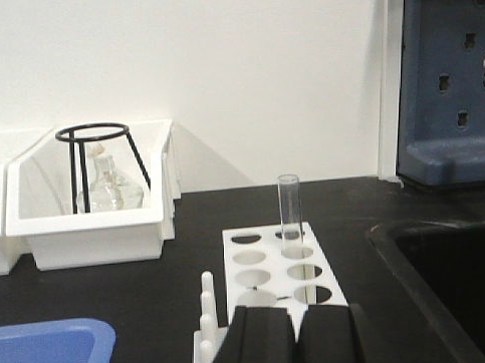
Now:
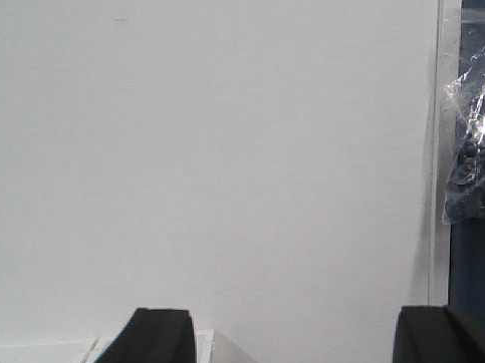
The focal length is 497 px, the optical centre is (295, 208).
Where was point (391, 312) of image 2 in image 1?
[345, 103]
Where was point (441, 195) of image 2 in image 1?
out of view
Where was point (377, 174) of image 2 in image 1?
out of view
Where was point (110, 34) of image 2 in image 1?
out of view
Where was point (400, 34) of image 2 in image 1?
out of view
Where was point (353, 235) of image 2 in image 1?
[307, 17]
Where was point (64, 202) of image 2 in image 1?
out of view
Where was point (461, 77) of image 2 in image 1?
out of view
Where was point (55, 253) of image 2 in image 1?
out of view
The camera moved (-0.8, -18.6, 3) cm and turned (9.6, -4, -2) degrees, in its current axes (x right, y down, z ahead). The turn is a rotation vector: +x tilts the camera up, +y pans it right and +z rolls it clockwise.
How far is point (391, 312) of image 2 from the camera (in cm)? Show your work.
Match in image 1: (345, 103)
Lens distortion: small
Corrected for the turn = (345, 103) rotated by (-9.6, 4, 2) degrees = (381, 190)
Parallax in y = 190 − 312 = -122 px
Pixels from centre = 190 − 208 = -18 px
Depth = (focal length × move down − pixels from centre × move ahead) ÷ parallax = (497 × (-18.6) − (-18) × 3) ÷ (-122) = (-9244.2 − (-54)) ÷ (-122) = -9190.2 ÷ (-122) = 75.3 cm
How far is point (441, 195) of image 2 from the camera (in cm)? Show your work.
Match in image 1: out of view, so can't triangulate
Estimated depth ≈ 69.2 cm
